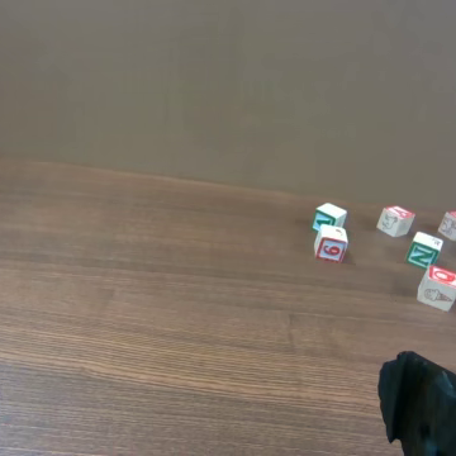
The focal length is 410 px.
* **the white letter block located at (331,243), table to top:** 1.1 inches
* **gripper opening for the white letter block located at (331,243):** 1.4 inches
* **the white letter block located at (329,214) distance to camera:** 20.0 inches
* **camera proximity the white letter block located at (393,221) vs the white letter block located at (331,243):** the white letter block located at (331,243)
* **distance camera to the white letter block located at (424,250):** 18.5 inches
